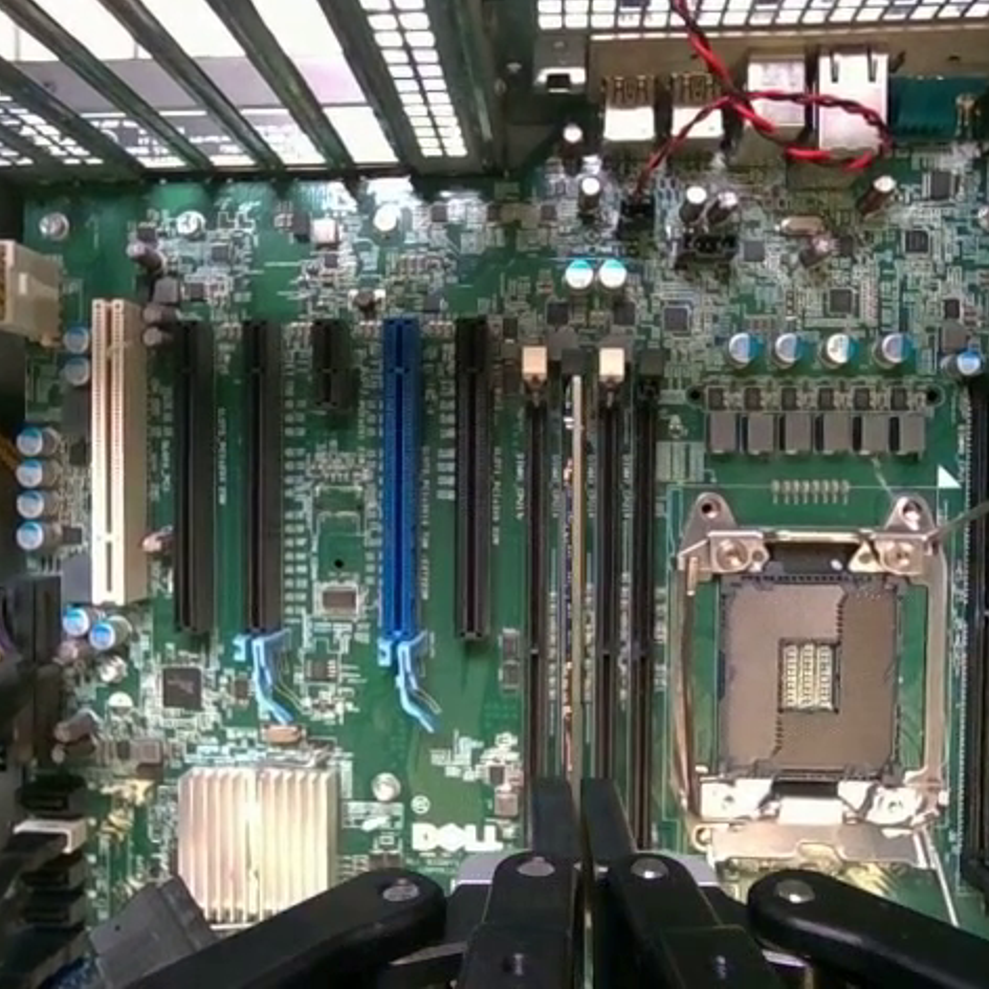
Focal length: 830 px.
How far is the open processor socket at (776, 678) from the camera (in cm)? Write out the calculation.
Physical size: about 7.7 cm
Edge pixels: (671, 676), (945, 682)
Size in the image = sqrt((945 - 671)^2 + (682 - 676)^2) = 274 px
Distance = focal length * physical size / size in the image = 830 * 7.7 / 274 = 23.3 cm
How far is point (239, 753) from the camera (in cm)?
24.5
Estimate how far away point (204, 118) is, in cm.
20.6
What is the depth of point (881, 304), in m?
0.231
